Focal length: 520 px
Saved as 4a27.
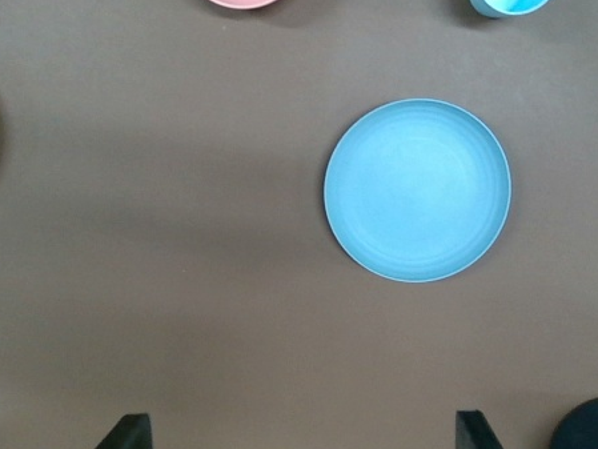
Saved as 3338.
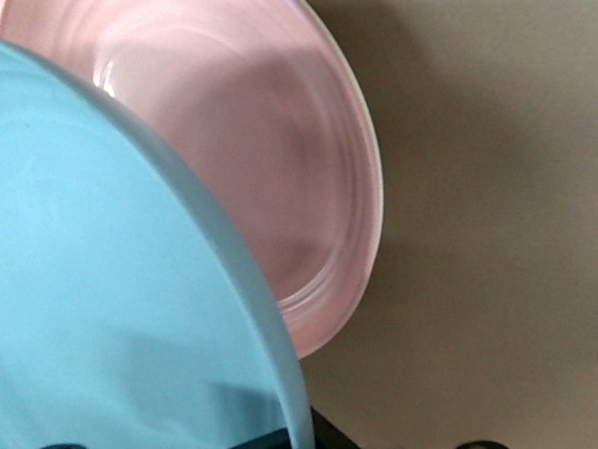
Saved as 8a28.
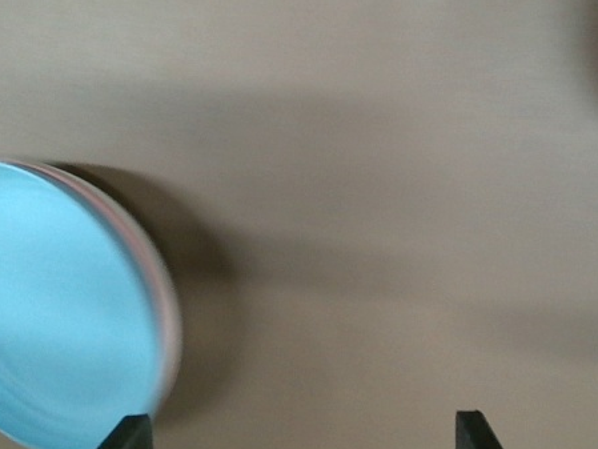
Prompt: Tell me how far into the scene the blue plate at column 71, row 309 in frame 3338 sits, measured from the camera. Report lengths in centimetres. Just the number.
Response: 17.6

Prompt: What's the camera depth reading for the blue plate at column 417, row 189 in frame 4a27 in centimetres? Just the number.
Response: 56.2

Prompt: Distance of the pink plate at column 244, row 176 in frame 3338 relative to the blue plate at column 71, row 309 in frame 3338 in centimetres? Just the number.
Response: 9.5

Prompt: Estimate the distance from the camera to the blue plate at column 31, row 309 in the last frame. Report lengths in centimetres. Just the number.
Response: 38.2

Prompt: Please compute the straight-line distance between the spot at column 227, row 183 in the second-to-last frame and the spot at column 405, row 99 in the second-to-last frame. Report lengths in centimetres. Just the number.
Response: 9.2

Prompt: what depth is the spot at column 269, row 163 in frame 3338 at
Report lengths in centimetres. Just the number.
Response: 23.1

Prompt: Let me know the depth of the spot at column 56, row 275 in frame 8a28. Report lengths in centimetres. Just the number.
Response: 36.9

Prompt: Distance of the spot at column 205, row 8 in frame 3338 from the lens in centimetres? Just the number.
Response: 21.2

